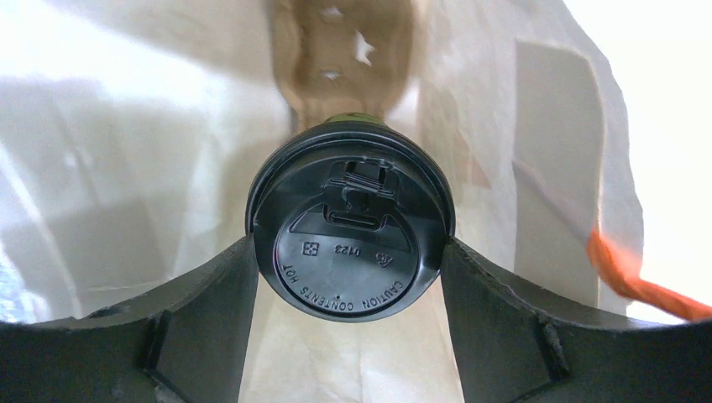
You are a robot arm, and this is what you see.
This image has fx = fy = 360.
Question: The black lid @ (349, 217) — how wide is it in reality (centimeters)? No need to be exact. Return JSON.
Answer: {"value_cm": 8}

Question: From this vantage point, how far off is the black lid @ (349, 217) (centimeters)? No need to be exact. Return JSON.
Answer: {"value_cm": 14}

